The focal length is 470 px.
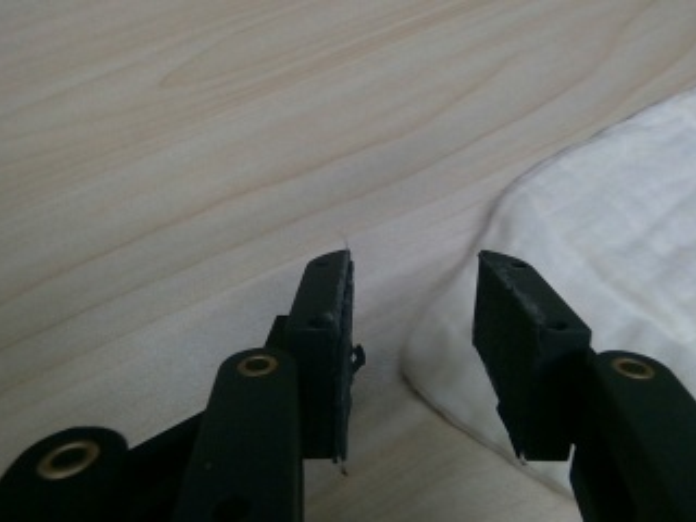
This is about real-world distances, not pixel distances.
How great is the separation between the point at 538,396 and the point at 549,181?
8.8 centimetres

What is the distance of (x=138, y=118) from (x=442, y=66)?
10.1 cm

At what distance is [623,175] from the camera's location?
141 millimetres

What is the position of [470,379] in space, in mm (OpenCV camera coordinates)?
(31, 30, 117)

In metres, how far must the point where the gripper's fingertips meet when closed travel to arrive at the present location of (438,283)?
0.017

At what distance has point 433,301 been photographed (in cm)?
12.6

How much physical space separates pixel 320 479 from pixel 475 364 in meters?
0.047

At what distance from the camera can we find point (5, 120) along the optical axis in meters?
0.151

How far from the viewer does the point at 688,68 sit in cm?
15.9

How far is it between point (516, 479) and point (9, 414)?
12.1cm

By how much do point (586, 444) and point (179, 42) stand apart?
168mm

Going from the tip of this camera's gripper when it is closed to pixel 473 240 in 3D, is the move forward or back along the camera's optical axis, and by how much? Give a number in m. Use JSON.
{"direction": "forward", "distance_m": 0.020}

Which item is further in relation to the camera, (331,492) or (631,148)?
(631,148)

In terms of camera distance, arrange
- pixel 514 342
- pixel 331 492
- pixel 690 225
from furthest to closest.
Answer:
pixel 690 225 > pixel 331 492 > pixel 514 342

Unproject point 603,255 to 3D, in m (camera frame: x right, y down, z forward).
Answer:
(0.073, -0.002, 0.130)

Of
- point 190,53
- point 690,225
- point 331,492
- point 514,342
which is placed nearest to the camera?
point 514,342

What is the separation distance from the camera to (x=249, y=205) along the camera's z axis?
13.8 centimetres

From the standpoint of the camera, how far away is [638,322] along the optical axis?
123 mm

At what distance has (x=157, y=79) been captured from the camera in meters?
0.157

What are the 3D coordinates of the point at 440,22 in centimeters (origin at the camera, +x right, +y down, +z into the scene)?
(3.3, -8.6, 16.8)

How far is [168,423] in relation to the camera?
11.5cm

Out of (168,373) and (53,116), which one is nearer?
(168,373)

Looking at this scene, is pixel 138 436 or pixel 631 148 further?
pixel 631 148

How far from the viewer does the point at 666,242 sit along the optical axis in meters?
0.132

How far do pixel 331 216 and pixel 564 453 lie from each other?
0.086 metres

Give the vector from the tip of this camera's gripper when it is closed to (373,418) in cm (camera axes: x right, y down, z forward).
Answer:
(-1.0, 3.1, 0.1)

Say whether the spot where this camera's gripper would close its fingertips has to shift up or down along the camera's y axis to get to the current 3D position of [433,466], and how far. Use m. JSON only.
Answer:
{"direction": "down", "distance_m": 0.041}
